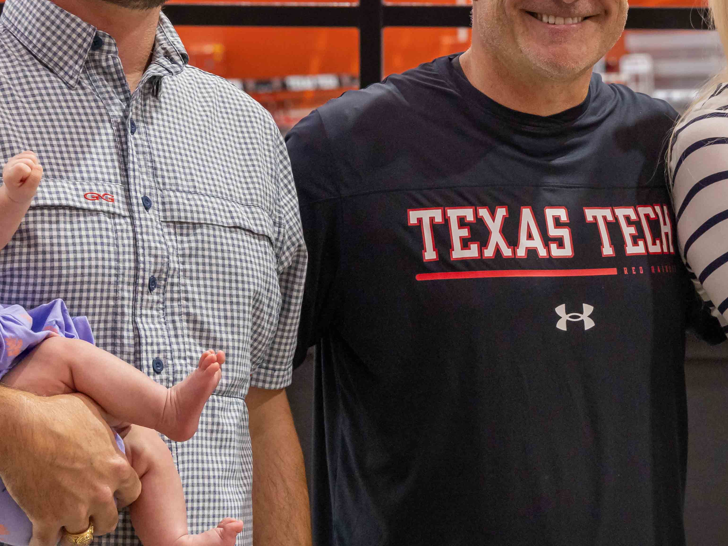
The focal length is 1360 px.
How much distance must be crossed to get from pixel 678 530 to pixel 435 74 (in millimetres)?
695

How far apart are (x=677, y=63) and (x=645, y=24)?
4.39 m

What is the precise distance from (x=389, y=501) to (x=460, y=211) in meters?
0.38

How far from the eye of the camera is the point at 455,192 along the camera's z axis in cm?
176

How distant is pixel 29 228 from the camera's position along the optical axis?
61.0 inches

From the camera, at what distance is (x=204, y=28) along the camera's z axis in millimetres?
3623

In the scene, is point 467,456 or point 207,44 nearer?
point 467,456

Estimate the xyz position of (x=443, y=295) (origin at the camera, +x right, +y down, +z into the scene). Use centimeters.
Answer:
(10, 3, 173)

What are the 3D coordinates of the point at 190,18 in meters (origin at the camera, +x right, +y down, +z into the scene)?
(-0.35, -0.51, 2.76)

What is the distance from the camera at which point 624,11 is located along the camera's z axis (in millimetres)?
1765

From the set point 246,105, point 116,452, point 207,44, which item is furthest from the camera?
point 207,44

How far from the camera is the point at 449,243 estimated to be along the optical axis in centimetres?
174

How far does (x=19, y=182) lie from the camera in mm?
1455

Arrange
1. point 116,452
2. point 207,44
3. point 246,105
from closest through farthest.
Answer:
point 116,452 → point 246,105 → point 207,44

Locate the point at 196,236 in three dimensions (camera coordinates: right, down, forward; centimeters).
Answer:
(-19, -5, 163)

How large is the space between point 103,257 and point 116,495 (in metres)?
0.26

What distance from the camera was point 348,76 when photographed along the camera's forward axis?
410cm

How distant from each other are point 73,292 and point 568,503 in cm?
65

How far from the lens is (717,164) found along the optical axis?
1.59 meters

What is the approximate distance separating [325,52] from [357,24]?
2539 mm

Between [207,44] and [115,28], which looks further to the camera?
[207,44]

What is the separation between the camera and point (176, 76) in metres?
1.73

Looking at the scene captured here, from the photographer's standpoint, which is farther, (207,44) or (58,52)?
(207,44)
